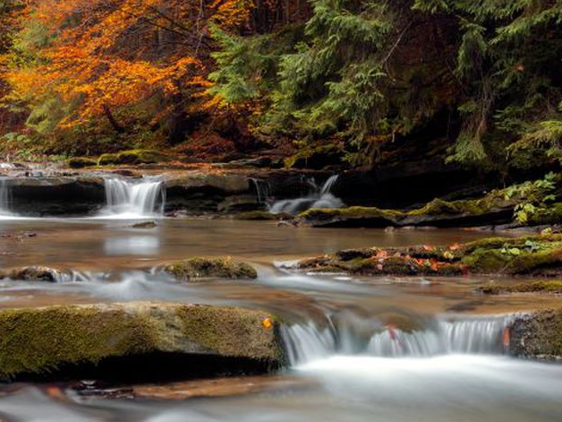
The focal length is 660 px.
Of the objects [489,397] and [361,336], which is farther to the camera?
[361,336]

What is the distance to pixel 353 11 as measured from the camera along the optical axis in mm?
12776

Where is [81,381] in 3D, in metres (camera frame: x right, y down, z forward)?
(-1.26, 1.07, 4.16)

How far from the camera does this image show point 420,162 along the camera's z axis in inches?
569

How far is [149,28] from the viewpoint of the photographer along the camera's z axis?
1923 centimetres

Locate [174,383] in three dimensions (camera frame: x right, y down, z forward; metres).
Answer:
(-0.69, 1.10, 4.27)

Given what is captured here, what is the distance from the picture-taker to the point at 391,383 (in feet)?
15.7

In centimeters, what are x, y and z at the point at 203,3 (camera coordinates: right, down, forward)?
(-226, -605, 1895)

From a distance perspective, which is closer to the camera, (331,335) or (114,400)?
(114,400)

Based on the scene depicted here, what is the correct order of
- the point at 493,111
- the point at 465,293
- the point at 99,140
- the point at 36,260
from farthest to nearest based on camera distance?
the point at 99,140 → the point at 493,111 → the point at 36,260 → the point at 465,293

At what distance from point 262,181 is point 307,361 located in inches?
427

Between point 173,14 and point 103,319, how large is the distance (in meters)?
15.8

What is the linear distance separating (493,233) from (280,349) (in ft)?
23.6

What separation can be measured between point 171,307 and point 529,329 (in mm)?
2725

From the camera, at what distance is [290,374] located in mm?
4740

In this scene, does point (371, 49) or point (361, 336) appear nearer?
point (361, 336)

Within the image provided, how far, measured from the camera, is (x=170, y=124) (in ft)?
69.6

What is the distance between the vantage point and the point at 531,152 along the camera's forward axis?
1156 cm

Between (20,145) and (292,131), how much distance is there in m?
13.4

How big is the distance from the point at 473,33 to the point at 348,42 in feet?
7.00

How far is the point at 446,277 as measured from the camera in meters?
7.30

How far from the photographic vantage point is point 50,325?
4.24 metres

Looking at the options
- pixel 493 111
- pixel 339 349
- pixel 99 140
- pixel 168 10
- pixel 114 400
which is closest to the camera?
pixel 114 400
